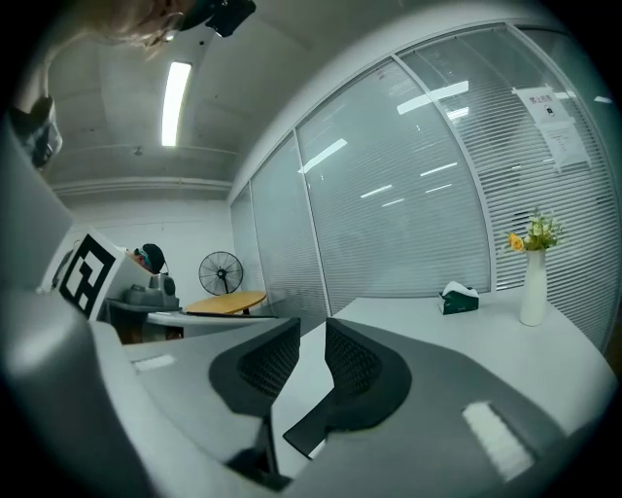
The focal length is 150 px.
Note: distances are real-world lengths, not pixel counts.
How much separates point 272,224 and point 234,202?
1.465 meters

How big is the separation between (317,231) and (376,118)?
90.1 cm

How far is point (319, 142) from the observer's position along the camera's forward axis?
1036mm

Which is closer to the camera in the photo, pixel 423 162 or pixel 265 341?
pixel 265 341

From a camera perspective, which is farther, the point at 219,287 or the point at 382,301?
the point at 219,287

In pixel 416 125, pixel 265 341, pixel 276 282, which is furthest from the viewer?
pixel 276 282

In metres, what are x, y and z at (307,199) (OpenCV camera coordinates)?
(-0.051, -0.390, 1.174)

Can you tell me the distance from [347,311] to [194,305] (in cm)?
175.5

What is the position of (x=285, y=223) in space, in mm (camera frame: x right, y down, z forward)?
(-282, -237, 1422)

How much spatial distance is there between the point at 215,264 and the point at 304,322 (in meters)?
1.926

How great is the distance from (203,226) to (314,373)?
305.3 centimetres

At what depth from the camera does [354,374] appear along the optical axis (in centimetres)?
6.9

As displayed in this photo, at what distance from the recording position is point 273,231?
1583 mm

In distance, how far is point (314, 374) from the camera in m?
0.343

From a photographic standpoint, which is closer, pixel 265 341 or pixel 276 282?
pixel 265 341

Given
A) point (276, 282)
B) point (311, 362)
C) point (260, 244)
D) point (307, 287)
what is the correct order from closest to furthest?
point (311, 362) < point (307, 287) < point (276, 282) < point (260, 244)

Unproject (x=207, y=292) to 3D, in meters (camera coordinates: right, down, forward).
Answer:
(-1.876, 0.797, 2.201)

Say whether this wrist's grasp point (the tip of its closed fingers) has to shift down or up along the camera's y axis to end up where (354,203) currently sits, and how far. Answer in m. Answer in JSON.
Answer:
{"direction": "up", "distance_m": 0.333}

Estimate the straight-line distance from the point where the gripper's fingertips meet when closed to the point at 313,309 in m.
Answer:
1.260

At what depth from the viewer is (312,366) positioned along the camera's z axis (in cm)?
38.2

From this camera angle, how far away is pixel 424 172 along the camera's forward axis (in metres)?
0.601

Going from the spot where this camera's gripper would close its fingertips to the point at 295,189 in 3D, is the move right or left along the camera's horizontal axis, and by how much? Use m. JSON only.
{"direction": "left", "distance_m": 0.154}

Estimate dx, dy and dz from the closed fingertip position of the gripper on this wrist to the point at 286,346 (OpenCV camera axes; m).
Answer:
(-0.011, 0.013, -0.020)

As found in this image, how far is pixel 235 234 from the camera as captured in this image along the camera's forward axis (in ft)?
8.295

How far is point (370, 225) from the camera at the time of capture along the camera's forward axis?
84.6 cm

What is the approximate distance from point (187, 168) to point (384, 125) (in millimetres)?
3563

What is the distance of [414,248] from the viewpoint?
0.688 m
